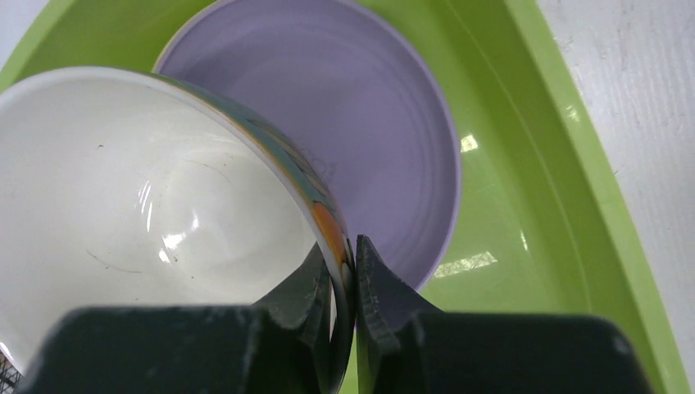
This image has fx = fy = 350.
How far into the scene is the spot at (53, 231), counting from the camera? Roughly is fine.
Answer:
16 cm.
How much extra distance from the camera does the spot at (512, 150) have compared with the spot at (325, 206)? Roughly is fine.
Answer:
9 cm.
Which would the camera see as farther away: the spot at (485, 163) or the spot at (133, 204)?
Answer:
The spot at (485, 163).
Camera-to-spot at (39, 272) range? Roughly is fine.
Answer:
15 cm.
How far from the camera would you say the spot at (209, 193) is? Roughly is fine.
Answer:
18 cm.
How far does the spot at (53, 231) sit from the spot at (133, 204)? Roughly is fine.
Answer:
3 cm.
